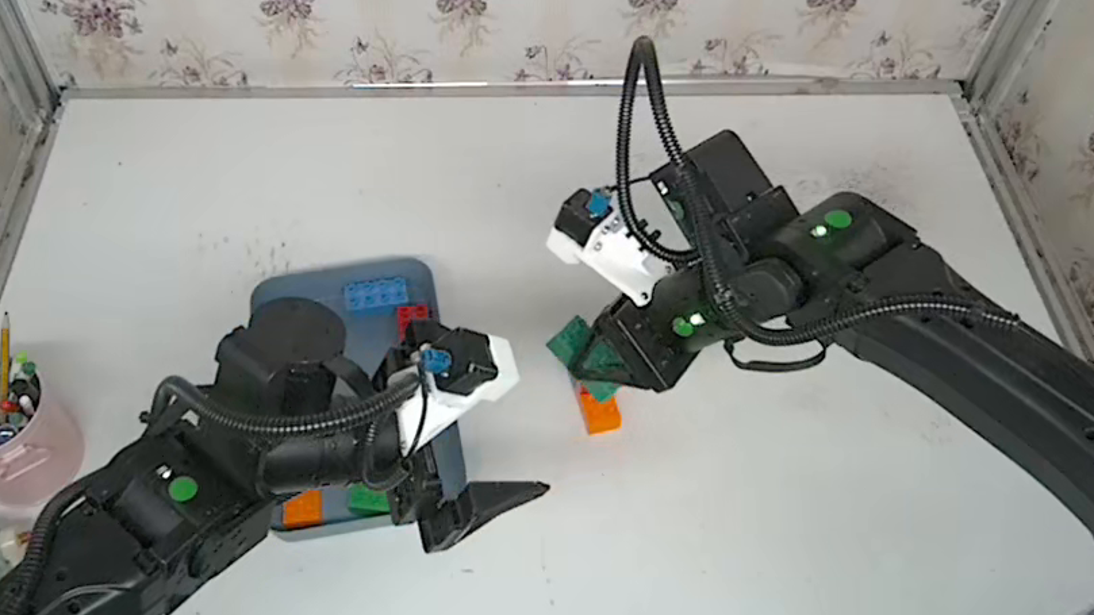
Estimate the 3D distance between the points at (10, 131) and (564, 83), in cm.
69.8
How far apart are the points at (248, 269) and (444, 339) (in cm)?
45.9
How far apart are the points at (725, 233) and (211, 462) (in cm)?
34.4
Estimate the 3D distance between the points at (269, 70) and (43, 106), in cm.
29.3
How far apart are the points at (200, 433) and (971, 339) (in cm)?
43.0
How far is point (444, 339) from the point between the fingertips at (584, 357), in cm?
16.4
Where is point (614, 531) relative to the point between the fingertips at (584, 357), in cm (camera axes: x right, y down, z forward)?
3.6, 17.4, 9.5
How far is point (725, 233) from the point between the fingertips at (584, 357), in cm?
21.2
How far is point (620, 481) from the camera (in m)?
0.927
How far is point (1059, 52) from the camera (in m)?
1.152
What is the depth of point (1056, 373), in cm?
49.1
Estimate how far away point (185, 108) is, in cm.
124.5
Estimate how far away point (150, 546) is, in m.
0.515
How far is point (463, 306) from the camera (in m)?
1.041
